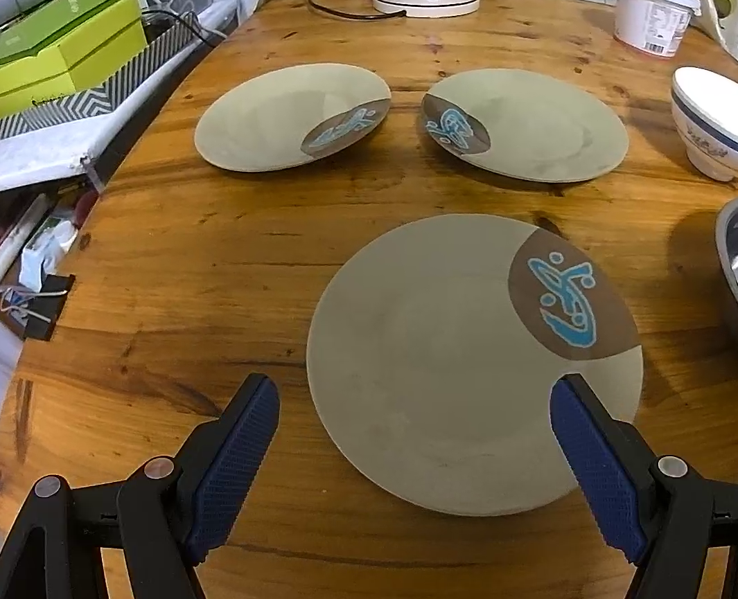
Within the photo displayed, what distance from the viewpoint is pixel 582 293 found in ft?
0.620

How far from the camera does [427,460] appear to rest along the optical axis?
0.517ft

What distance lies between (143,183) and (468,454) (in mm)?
295

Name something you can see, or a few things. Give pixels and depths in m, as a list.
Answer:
- round wooden table [192,289]: 0.228 m
- tabletop [172,247]: 0.248 m

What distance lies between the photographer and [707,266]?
200 mm

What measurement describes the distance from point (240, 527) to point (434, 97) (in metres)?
0.291

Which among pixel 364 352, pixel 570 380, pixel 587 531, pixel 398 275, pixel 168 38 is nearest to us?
pixel 570 380

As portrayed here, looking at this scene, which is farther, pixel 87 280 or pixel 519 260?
pixel 87 280

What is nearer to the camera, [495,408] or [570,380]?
[570,380]

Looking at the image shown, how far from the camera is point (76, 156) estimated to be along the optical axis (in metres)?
0.341

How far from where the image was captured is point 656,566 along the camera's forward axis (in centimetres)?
4.6

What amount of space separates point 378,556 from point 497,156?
0.758 feet

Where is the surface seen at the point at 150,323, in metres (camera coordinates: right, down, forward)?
(-0.123, 0.015, 0.218)

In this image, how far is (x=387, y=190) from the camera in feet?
0.842

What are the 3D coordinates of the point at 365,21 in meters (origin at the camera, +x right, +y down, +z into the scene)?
(-0.012, -0.337, 0.439)

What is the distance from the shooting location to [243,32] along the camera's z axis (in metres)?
0.465

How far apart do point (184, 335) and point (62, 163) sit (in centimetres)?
30.2

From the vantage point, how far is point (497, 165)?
235 mm
